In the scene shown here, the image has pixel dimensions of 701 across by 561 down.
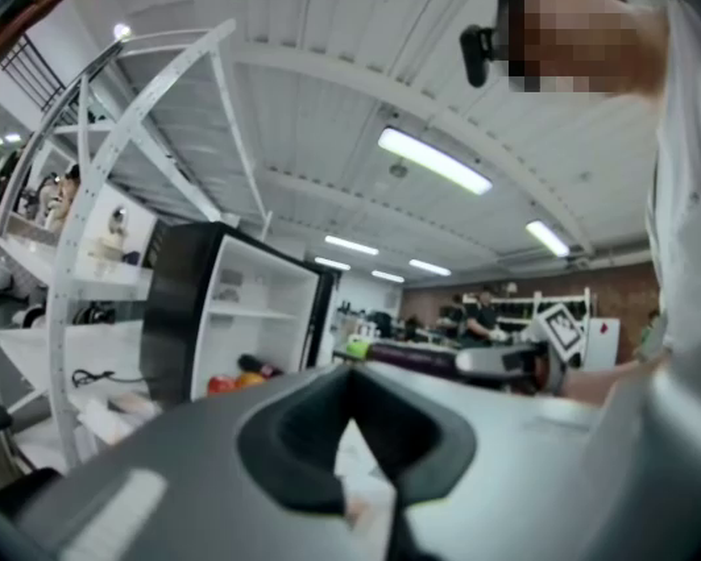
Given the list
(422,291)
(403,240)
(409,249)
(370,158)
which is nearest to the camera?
(370,158)

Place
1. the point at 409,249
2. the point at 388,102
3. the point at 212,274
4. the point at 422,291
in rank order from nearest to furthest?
the point at 212,274, the point at 388,102, the point at 409,249, the point at 422,291

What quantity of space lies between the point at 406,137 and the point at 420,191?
1342mm

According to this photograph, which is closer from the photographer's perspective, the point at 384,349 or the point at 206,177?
the point at 384,349

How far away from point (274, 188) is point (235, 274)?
3.20 metres

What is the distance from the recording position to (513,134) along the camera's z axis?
48.75 inches

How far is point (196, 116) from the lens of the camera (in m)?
0.64

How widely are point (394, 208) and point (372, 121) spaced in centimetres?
170.5

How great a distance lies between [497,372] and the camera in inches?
7.08

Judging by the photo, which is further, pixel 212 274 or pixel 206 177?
pixel 206 177

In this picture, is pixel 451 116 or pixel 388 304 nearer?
pixel 451 116

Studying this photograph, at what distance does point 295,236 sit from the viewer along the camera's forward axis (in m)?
4.97

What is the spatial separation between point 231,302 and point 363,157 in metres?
2.25

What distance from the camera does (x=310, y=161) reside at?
236.0 cm

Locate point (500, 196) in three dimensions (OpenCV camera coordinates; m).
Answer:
(2.006, -1.088, 2.150)

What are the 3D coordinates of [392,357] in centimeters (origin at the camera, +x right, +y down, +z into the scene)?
(5.1, 9.6, 23.6)

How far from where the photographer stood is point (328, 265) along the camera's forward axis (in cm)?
524.6

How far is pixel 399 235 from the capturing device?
4.11 metres

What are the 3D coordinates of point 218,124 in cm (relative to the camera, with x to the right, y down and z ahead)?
(-65.7, -76.1, 69.8)

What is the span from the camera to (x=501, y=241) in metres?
3.32

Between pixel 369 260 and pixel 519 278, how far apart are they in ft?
12.26

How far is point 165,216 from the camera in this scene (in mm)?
1036

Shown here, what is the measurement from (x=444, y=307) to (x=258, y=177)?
536.1cm
